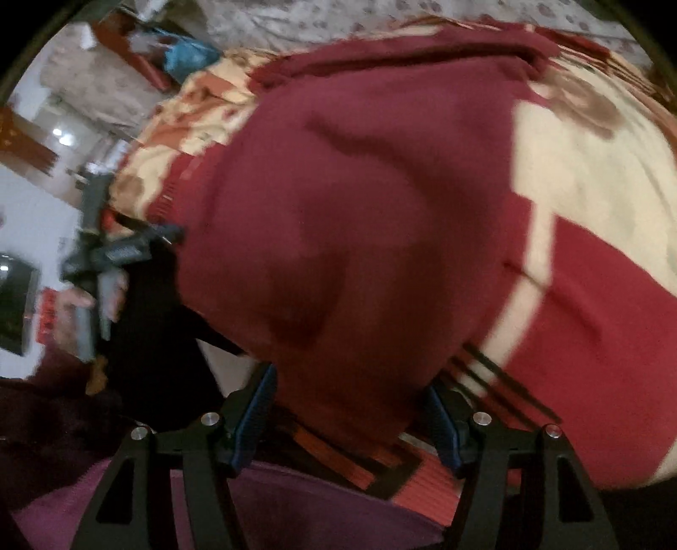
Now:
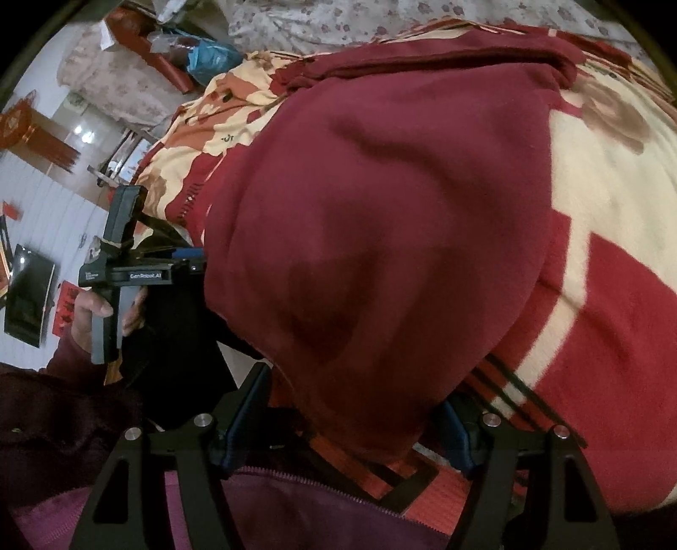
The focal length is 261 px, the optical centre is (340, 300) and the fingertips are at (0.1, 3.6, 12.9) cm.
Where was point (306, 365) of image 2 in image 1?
[288, 359]
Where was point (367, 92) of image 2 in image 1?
[341, 89]
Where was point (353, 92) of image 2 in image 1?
[327, 89]
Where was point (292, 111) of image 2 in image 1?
[267, 109]
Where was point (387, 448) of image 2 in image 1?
[372, 439]
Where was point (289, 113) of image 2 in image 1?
[265, 111]
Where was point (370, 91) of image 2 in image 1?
[344, 87]
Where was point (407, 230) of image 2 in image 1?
[377, 221]
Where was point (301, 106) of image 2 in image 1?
[277, 104]
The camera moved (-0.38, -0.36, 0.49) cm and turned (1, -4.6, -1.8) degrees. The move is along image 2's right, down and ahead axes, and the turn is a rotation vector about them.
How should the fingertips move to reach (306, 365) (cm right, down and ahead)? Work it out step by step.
In image 1: (288, 359)
Lens distortion: small
With the camera's turn undone = (288, 359) rotated by (-1, 4.6, 1.8) degrees = (307, 362)
Parallax in y = 362 - 365 = -3 px, too small to triangulate
Estimated depth: about 14.9 cm
Right of the camera = (x - centre x) * depth / focal length = (306 - 340) * 14.9 / 261 = -1.9 cm
Down from the camera = (y - centre y) * depth / focal length = (365 - 300) * 14.9 / 261 = 3.7 cm
Offset = (right, down, depth) - fingertips = (-1.9, 3.7, 14.9) - (0.1, 3.6, 12.9) = (-2.0, 0.1, 2.0) cm
Is that point where the fingertips would close? no
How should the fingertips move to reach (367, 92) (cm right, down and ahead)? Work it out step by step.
In image 1: (341, 89)
Lens distortion: too large to triangulate
Estimated depth: about 18.0 cm
Right of the camera: about 2.4 cm
Down from the camera: about -18.7 cm
Offset = (right, down, depth) - fingertips = (2.4, -18.7, 18.0) - (0.1, 3.6, 12.9) = (2.3, -22.3, 5.1) cm
Is that point where the fingertips would close? no
